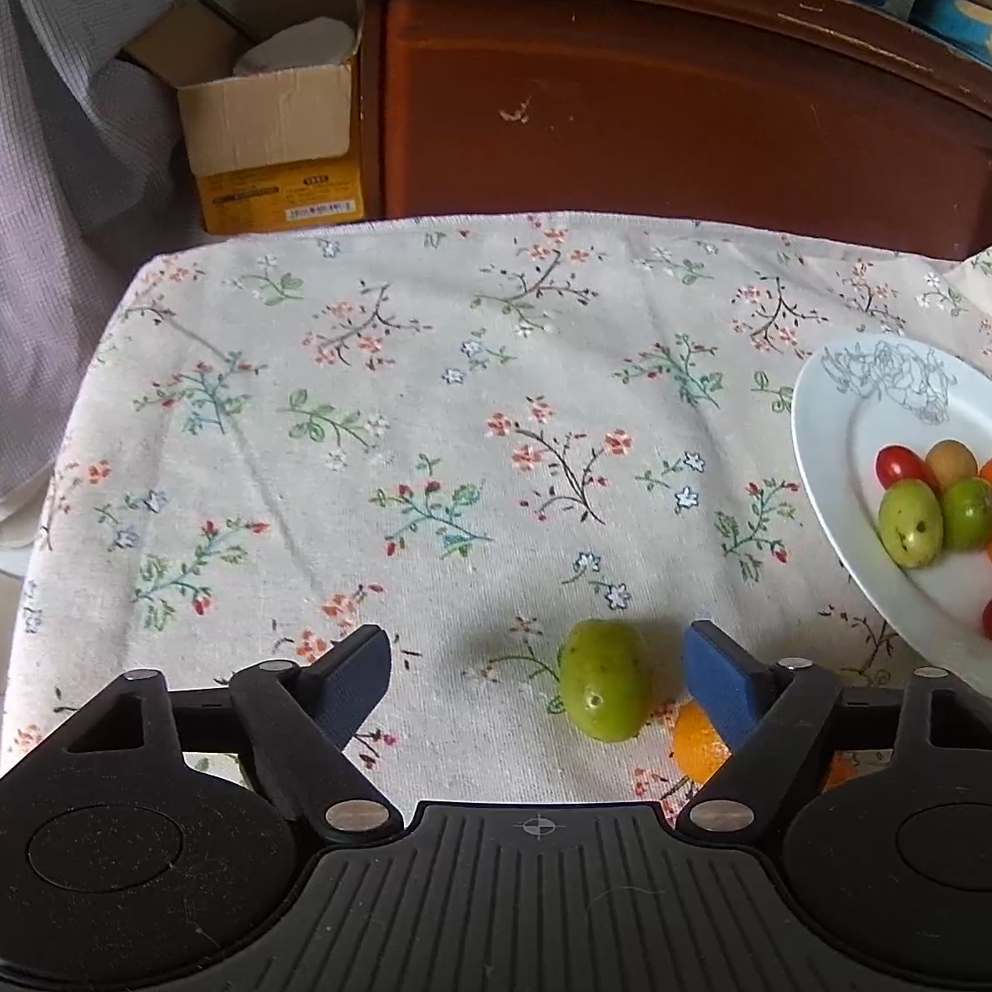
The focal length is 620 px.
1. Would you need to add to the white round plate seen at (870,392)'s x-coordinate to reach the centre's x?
no
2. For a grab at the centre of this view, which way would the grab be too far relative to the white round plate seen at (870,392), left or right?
left
